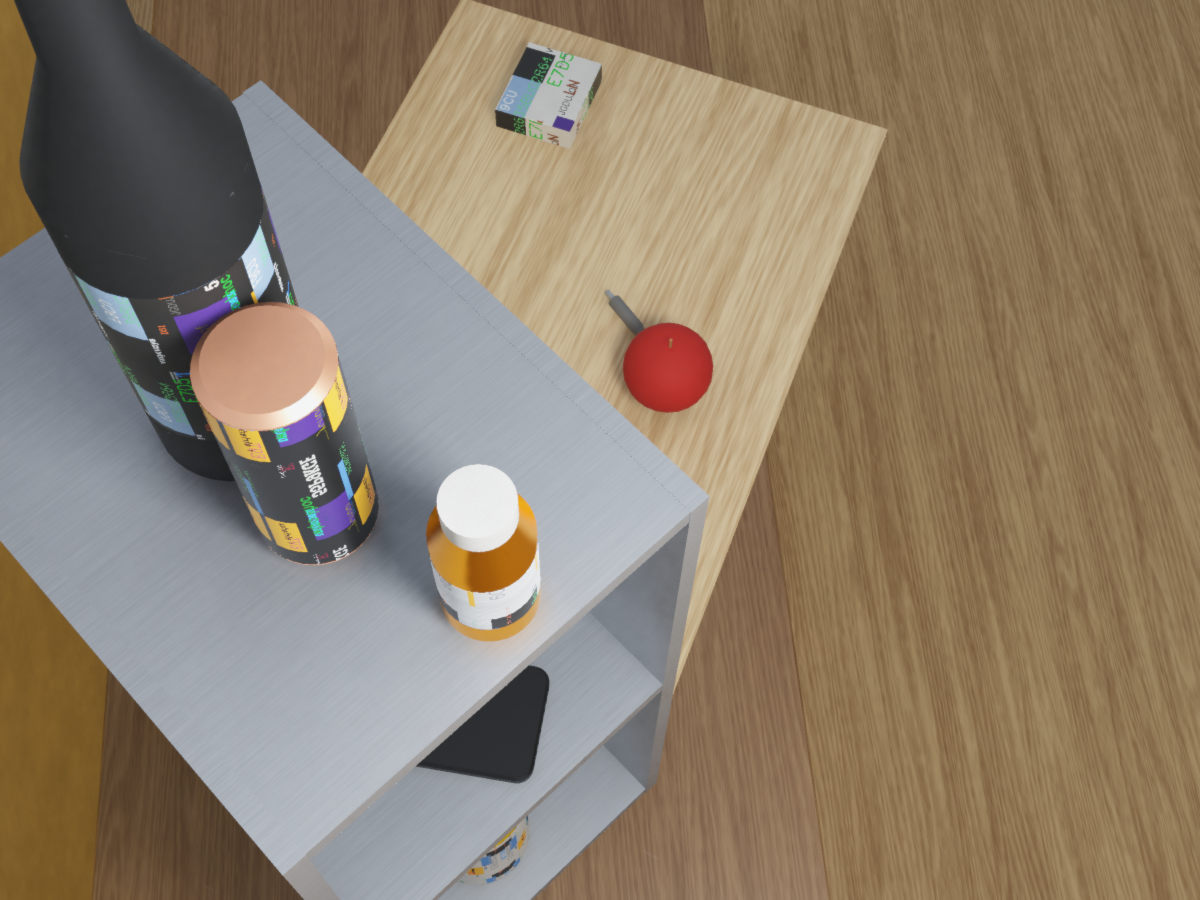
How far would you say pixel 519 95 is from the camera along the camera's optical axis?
1370mm

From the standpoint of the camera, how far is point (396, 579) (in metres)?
0.65

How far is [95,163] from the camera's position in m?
0.48

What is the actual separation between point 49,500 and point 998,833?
1.34m

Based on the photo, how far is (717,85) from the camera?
1411mm

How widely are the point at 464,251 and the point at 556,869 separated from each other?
54.0 cm

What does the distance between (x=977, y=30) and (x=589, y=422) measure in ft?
5.87

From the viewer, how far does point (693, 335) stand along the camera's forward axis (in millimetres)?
1219

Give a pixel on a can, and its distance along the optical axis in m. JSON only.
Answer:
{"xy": [287, 430], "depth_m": 0.540}

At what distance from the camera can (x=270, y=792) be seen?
1.995 ft

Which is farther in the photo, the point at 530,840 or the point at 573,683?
the point at 530,840

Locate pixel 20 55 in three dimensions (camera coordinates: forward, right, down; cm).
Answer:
(148.8, -56.9, -38.7)

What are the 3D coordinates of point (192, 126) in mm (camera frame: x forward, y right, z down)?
(496, -133, -106)

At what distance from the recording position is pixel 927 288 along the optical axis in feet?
6.76

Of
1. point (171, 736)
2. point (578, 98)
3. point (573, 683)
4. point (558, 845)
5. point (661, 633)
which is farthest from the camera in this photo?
point (578, 98)

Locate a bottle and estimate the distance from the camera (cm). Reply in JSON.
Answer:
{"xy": [484, 554], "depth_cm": 56.9}

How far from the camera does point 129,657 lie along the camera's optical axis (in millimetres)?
632

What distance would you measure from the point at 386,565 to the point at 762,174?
809 mm

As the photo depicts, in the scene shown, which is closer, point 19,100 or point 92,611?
point 92,611
